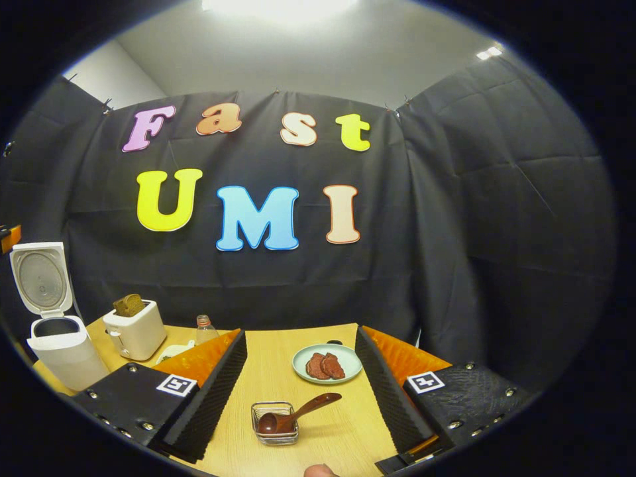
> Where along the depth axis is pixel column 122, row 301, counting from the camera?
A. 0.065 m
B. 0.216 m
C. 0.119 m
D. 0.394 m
D
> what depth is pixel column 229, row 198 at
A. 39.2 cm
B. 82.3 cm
B
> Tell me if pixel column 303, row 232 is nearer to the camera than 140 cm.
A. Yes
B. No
A
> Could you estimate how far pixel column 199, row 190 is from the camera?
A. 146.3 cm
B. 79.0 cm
B
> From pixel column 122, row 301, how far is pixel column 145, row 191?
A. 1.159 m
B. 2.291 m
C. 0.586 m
C
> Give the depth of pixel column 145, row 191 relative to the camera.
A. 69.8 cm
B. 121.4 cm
A
